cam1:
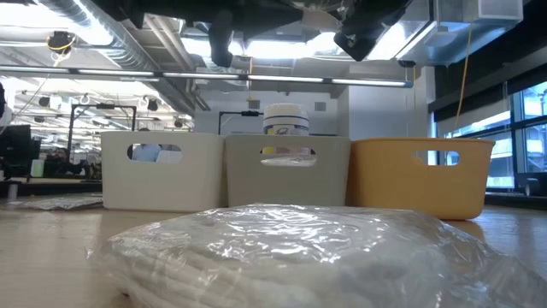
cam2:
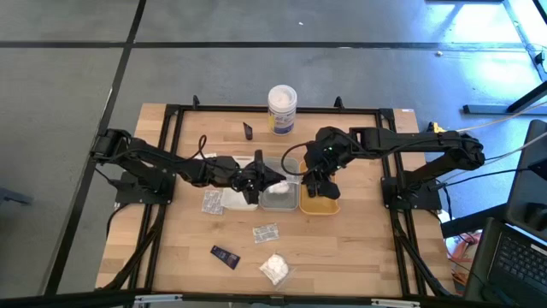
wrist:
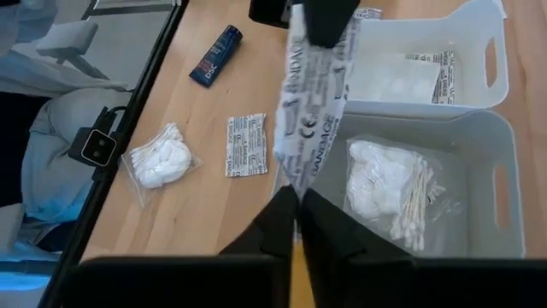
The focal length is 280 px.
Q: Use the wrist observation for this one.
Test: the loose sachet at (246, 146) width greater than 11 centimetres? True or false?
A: False
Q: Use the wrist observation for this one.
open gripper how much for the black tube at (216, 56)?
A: 3.4 centimetres or so.
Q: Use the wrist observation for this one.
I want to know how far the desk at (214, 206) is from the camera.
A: It's about 35.3 centimetres away.
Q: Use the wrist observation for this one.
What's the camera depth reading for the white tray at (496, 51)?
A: Around 27.2 centimetres.
